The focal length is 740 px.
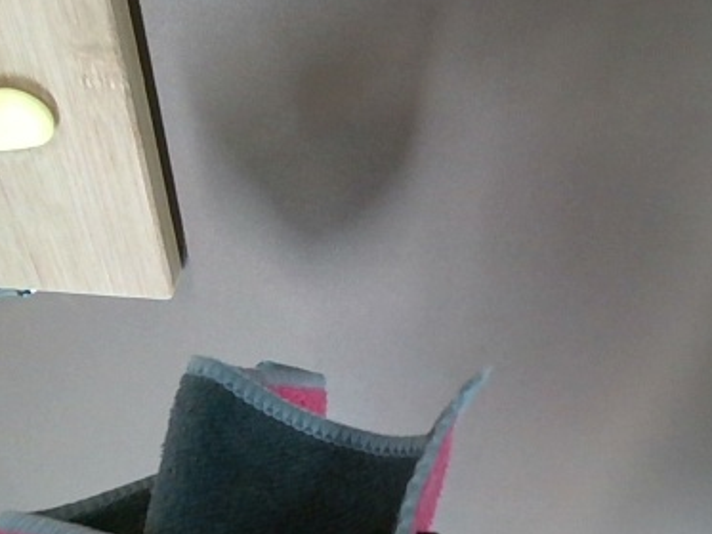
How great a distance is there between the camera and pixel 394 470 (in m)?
0.171

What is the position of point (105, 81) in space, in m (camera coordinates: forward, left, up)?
(0.259, 0.081, 0.061)

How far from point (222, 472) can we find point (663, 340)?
238 mm

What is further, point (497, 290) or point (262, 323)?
point (262, 323)

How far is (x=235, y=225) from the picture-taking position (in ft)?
1.028

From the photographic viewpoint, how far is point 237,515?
0.174 meters

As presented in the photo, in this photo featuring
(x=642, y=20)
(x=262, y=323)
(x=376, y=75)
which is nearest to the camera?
(x=642, y=20)

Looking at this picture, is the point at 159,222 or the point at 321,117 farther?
the point at 159,222

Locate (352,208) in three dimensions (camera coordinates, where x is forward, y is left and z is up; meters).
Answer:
(0.302, 0.001, 0.023)

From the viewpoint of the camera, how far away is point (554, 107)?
0.857 ft

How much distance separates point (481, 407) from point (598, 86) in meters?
0.189

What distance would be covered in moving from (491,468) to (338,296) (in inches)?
6.30

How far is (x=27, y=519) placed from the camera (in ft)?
0.565

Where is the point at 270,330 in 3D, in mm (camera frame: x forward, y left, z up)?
(356, 39, -31)

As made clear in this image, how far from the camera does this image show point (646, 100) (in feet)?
0.835

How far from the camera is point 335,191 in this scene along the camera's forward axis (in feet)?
0.973

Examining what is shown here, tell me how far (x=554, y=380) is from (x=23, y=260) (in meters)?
0.245

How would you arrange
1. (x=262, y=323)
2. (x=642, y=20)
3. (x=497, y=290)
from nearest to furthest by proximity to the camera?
(x=642, y=20) → (x=497, y=290) → (x=262, y=323)

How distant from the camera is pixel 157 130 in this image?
0.286 metres

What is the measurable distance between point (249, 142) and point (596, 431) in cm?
24.2

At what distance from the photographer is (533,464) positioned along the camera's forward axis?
0.415 m

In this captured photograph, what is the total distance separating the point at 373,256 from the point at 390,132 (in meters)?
0.062
